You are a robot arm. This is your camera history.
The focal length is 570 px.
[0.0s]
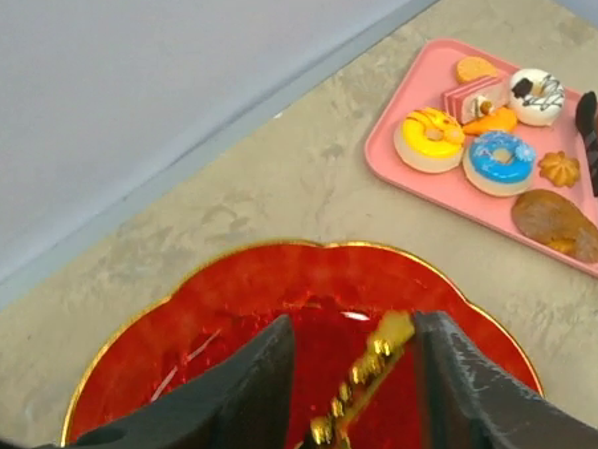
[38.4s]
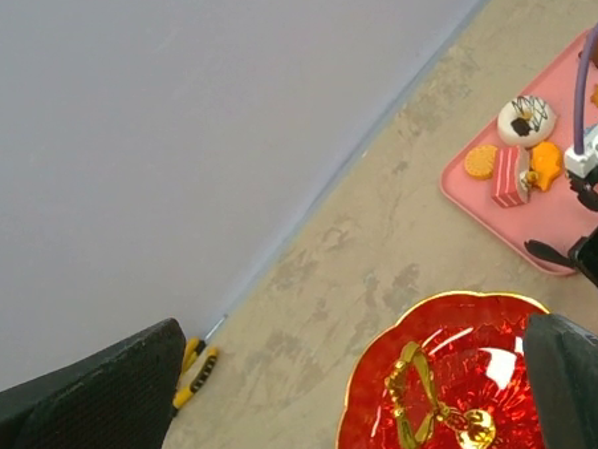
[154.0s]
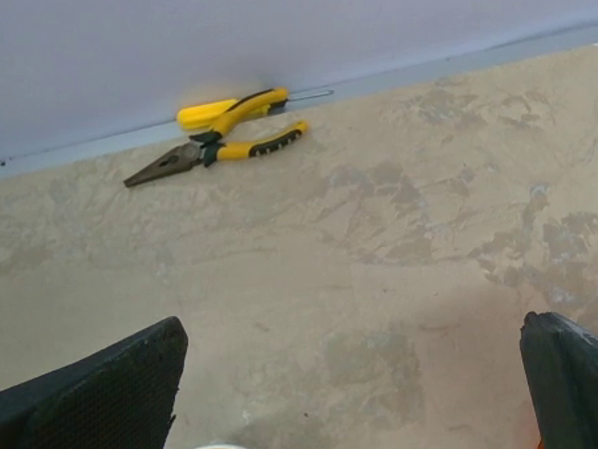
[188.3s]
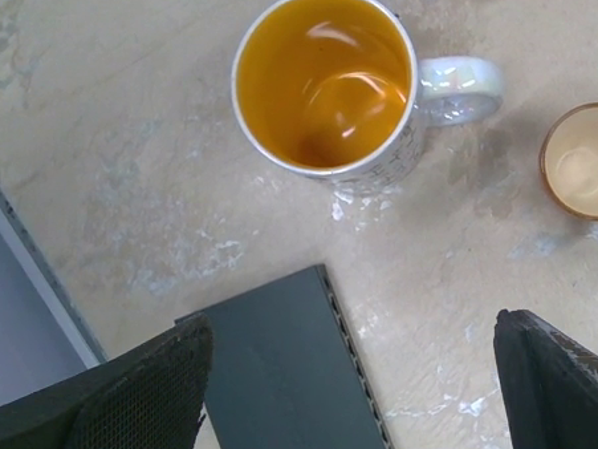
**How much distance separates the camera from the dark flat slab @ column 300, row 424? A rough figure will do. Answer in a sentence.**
From the look of it, the dark flat slab @ column 300, row 424 is 36 cm from the camera.

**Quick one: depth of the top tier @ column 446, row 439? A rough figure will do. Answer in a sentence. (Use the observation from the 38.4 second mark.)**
In camera coordinates, the top tier @ column 446, row 439 has a depth of 31 cm.

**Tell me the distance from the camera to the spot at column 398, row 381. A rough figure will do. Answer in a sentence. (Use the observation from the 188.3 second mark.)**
The spot at column 398, row 381 lies at roughly 37 cm from the camera.

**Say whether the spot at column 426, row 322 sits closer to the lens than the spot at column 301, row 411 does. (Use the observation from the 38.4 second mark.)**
yes

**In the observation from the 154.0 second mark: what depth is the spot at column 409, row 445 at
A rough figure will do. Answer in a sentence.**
The camera is separated from the spot at column 409, row 445 by 43 cm.

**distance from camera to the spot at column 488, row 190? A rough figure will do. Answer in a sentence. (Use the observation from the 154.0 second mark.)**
In camera coordinates, the spot at column 488, row 190 has a depth of 50 cm.

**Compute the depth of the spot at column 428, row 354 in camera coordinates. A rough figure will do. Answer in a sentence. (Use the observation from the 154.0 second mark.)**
Looking through the camera, the spot at column 428, row 354 is about 45 cm away.

